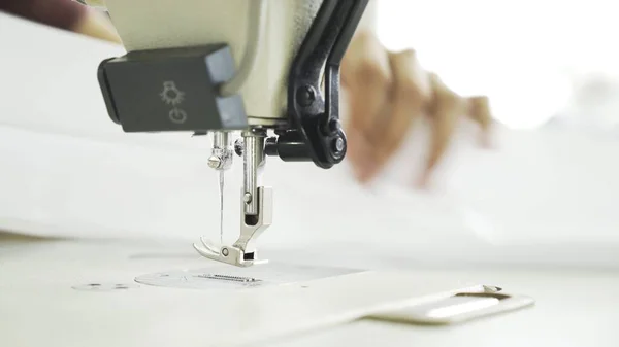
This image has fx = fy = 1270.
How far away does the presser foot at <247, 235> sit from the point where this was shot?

486 millimeters, roughly.

